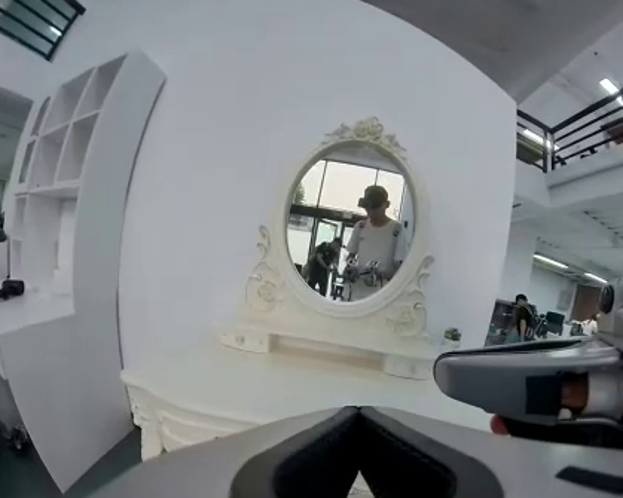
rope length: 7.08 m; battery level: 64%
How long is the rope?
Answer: The rope is 7.08 m long.
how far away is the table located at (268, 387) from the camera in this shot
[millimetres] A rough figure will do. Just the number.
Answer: 484
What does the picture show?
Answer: A wide-angle view of a cream vanity table with an ornate oval mirror against a white wall, with gripper parts in the foreground and people reflected in the mirror.
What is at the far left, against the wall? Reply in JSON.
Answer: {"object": "white shelving unit"}
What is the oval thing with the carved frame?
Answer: It is a mirror.
